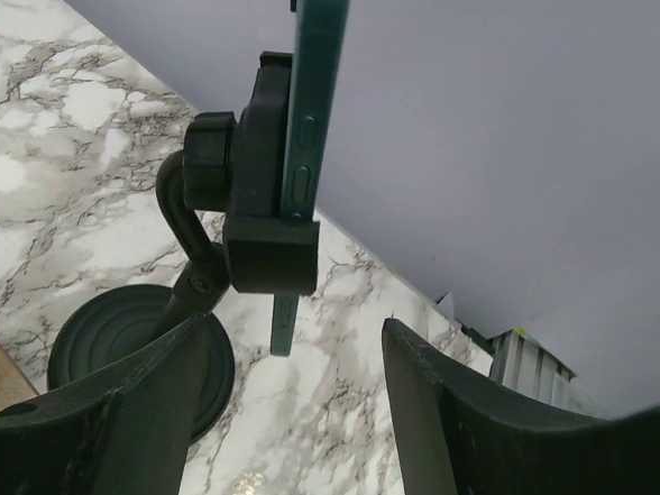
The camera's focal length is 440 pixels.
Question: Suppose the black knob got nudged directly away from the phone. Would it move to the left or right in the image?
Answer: Left

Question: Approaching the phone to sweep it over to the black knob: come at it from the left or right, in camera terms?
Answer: Right

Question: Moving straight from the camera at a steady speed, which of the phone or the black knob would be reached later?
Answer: The black knob

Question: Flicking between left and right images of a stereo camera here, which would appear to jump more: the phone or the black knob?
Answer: The phone

